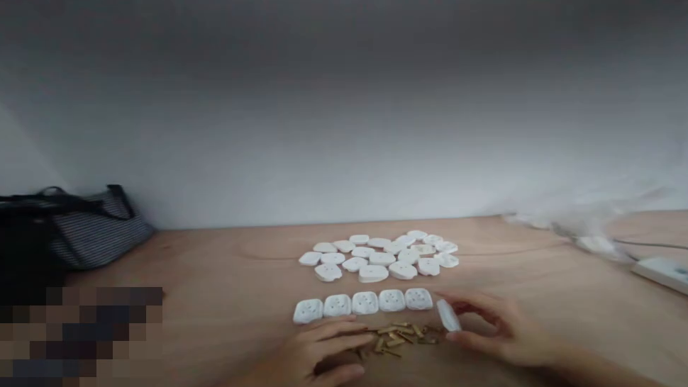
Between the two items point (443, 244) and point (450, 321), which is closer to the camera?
point (450, 321)

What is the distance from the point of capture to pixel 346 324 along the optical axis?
262 millimetres

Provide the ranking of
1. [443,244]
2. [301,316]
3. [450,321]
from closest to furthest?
[450,321], [301,316], [443,244]

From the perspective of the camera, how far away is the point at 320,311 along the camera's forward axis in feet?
1.04

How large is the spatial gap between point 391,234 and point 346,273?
190 millimetres

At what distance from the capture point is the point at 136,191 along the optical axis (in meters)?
1.01

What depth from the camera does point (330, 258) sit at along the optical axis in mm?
454

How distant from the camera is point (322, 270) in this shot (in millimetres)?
411

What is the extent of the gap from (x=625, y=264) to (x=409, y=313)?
0.43 meters

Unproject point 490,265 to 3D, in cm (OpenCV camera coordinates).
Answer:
(27.1, 17.8, 37.3)

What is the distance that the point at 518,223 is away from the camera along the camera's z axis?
53.0cm

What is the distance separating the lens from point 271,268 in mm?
442

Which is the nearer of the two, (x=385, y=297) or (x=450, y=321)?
(x=450, y=321)

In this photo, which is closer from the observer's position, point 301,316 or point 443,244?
point 301,316

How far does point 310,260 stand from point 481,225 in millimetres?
440

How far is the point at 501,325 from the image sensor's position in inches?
7.54

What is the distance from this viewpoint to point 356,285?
0.36m

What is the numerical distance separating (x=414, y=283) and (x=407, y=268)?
0.04 m

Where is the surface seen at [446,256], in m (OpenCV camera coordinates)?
(0.200, 0.164, 0.411)

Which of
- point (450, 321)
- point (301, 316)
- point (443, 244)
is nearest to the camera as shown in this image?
point (450, 321)

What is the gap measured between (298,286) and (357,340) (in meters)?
0.17

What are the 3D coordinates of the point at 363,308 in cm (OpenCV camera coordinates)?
(2.7, 22.1, 31.0)

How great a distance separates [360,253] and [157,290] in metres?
0.35
